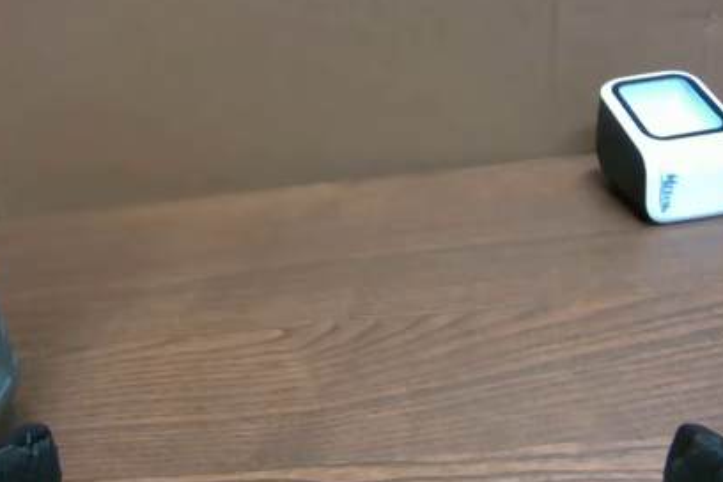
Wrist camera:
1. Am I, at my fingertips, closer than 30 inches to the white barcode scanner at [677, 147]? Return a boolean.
True
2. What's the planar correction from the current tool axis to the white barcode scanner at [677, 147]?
Right 9.9 inches, then down 1.9 inches
